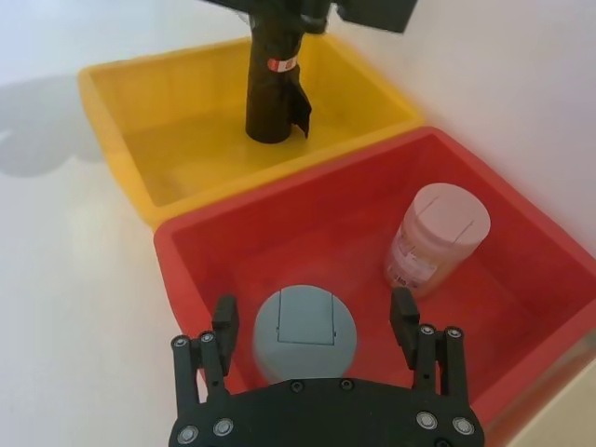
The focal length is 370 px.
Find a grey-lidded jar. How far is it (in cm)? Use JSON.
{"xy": [305, 328], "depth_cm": 17.5}
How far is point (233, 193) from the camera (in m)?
0.24
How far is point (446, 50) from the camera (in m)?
0.30
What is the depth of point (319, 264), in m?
0.29
